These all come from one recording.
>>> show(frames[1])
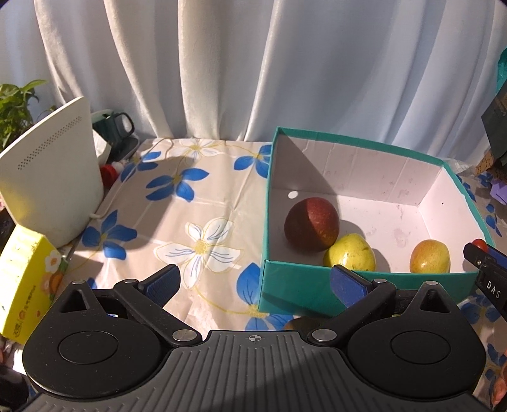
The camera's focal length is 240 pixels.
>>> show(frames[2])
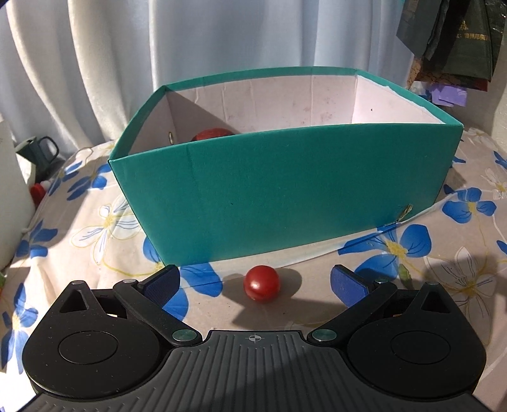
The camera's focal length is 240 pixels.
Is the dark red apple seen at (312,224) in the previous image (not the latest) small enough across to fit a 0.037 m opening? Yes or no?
No
